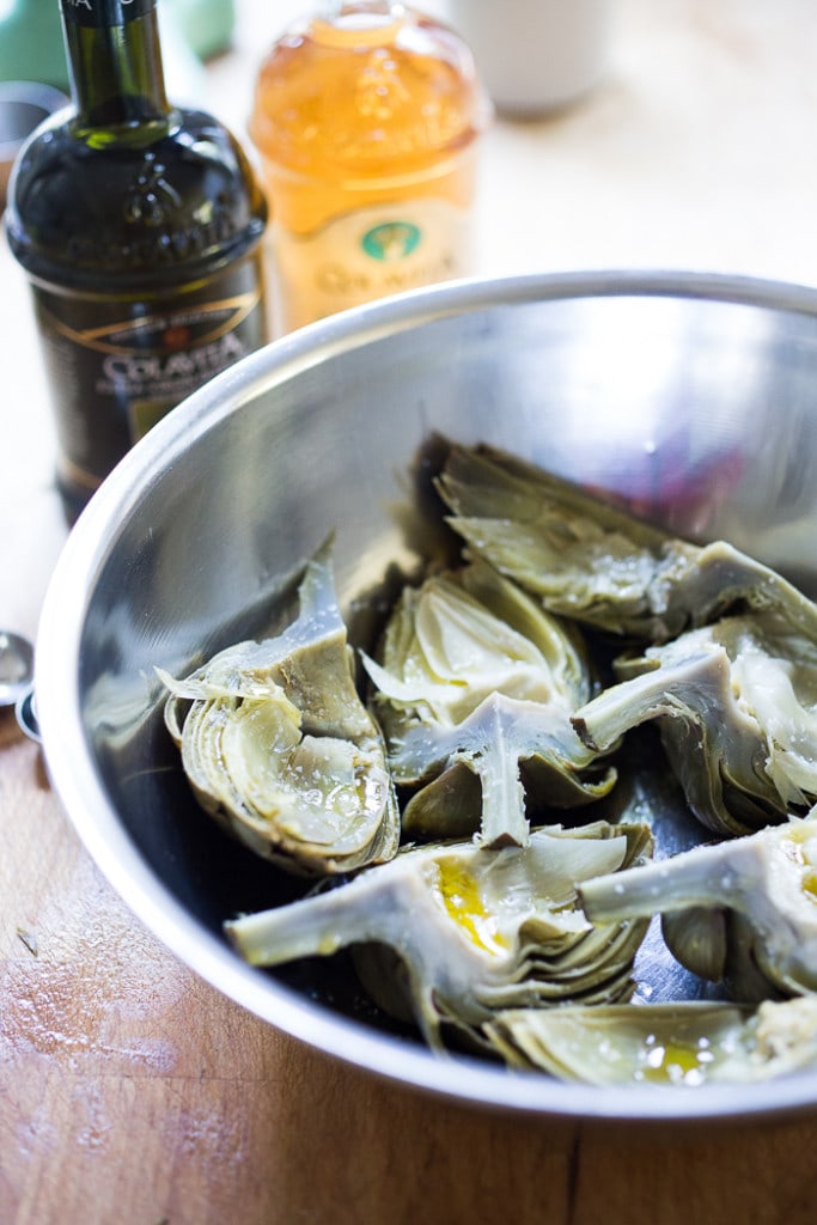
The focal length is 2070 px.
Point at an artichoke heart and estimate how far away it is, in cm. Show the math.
Position in the image: (467, 925)
Endpoints: (236, 948), (644, 921)
Size in the image = √((644 - 236)² + (948 - 921)²) = 409 px
True size ≈ 10.2 cm
Distance = focal length × true size / size in the image = 2070 × 10.2 / 409 = 51.6 cm
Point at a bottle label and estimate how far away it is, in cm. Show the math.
Position in the image: (139, 363)
Endpoints: (58, 419), (258, 276)
Size in the image = √((258 - 58)² + (419 - 276)²) = 246 px
True size ≈ 7.9 cm
Distance = focal length × true size / size in the image = 2070 × 7.9 / 246 = 66.5 cm
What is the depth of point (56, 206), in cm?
64.0
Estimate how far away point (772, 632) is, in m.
0.610
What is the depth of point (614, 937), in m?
0.522
